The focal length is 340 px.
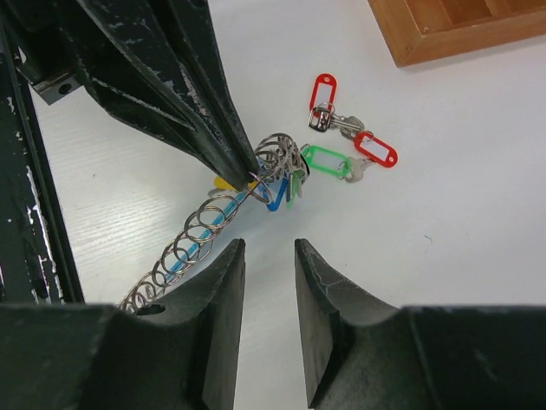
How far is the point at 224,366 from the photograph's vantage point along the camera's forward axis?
0.277 feet

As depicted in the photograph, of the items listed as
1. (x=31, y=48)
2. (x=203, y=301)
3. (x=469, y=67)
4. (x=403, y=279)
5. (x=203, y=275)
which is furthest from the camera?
(x=469, y=67)

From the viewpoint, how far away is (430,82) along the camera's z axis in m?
0.365

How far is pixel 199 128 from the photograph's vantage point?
13.8 centimetres

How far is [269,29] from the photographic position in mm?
353

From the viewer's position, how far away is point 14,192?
28.3cm

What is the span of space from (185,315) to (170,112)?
10.0 cm

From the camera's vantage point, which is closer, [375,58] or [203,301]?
[203,301]

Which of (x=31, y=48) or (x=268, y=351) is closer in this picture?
(x=31, y=48)

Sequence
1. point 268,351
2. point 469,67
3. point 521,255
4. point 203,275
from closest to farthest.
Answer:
point 203,275, point 268,351, point 521,255, point 469,67

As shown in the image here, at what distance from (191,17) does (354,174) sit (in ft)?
0.777

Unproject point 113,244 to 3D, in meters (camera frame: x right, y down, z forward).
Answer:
(-0.135, 0.034, 0.286)

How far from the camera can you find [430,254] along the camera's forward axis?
0.320 metres

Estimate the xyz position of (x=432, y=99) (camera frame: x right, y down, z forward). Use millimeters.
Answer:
(172, -114, 361)

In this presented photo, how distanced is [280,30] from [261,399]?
1.153 ft

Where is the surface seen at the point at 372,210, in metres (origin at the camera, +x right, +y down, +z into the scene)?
(0.095, 0.005, 0.323)

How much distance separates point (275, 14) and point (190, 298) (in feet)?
1.175

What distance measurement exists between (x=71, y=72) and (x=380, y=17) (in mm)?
333

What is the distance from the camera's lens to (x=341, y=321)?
0.062 meters

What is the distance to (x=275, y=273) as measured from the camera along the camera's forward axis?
0.297 m

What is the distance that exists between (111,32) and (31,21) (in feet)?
0.106

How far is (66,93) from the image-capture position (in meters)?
0.153
